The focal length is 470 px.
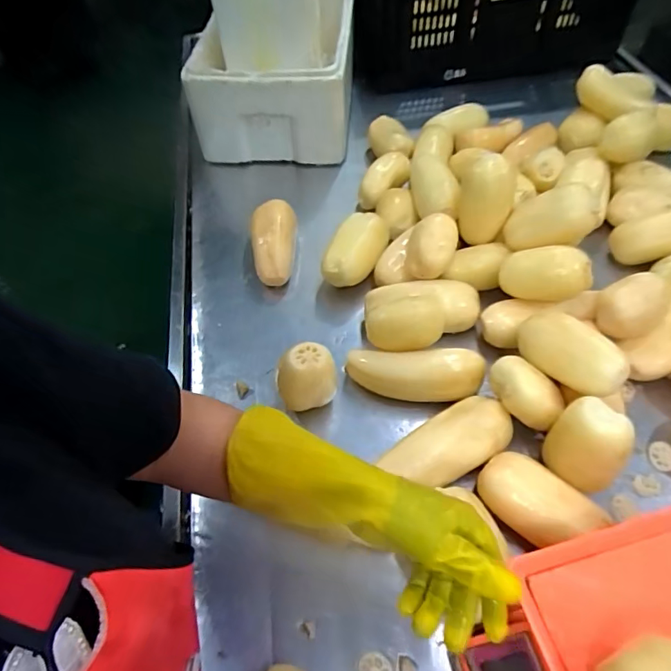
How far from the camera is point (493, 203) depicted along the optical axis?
67.3 cm

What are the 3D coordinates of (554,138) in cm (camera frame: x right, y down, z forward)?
(40.7, -36.5, 87.6)

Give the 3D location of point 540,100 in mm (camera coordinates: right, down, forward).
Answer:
(451, -517, 1039)

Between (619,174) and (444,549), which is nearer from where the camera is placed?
(444,549)

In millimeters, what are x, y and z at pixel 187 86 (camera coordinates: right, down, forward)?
(-255, -427, 810)

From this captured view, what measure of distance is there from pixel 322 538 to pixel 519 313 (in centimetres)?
38.6

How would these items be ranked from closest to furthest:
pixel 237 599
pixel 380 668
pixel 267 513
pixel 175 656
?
pixel 175 656 < pixel 267 513 < pixel 380 668 < pixel 237 599

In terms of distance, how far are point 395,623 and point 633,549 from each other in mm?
238

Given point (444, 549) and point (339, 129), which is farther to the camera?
point (339, 129)

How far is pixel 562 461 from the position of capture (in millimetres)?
517

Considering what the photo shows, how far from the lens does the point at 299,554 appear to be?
0.53 m

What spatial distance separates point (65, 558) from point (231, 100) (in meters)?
0.80

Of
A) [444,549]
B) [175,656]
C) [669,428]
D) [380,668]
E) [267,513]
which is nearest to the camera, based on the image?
[175,656]

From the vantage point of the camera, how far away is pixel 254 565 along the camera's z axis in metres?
0.52

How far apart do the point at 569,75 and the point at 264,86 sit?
708 millimetres

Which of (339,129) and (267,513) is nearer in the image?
(267,513)

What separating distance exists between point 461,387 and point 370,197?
1.307 ft

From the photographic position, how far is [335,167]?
0.93 metres

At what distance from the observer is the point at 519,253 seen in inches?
25.88

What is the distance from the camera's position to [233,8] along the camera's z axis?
79.7 cm

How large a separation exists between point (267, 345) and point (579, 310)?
436 mm

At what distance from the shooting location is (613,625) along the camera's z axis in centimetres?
38.5

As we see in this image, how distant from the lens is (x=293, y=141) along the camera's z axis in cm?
88.6
